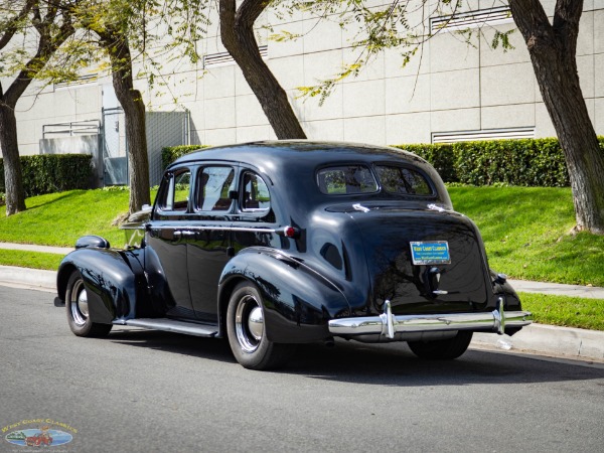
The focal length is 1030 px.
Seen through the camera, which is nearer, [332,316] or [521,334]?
[332,316]

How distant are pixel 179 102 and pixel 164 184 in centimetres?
2101

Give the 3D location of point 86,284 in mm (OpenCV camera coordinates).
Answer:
(-2116, 567, 10086)

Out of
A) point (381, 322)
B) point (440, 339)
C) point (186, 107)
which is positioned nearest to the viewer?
point (381, 322)

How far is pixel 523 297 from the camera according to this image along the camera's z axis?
39.2ft

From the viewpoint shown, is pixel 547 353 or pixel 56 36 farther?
pixel 56 36

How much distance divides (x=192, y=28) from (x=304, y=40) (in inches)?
374

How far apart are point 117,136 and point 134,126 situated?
9809 millimetres

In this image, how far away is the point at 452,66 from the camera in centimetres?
2336

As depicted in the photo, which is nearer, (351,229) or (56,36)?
(351,229)

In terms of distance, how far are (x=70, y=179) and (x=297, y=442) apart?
91.8 ft

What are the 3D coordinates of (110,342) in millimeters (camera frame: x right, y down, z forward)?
(-1877, 1138, 10070)

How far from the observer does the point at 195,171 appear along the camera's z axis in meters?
9.57

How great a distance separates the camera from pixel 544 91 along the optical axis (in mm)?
14891

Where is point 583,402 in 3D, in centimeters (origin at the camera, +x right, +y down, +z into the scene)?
(195, 122, 712)

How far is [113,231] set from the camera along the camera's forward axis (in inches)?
933

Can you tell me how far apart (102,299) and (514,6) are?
8033mm

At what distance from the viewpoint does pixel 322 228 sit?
812cm

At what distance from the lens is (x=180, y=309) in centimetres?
941

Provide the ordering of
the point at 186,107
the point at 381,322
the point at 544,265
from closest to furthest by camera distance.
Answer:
the point at 381,322
the point at 544,265
the point at 186,107

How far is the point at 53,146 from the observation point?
34594 mm

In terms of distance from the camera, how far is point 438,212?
835cm

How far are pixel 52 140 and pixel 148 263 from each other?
25875mm
